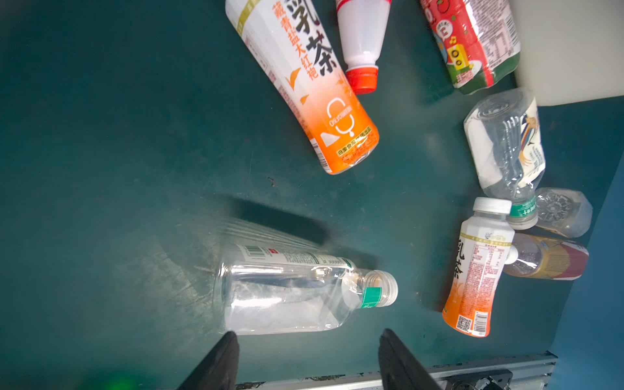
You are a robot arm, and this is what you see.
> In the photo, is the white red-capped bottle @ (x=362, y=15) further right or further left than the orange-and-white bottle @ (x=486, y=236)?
left
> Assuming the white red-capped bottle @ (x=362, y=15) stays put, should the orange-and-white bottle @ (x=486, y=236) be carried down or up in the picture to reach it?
up
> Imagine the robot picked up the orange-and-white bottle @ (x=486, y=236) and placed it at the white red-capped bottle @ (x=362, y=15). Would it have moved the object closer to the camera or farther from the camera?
closer
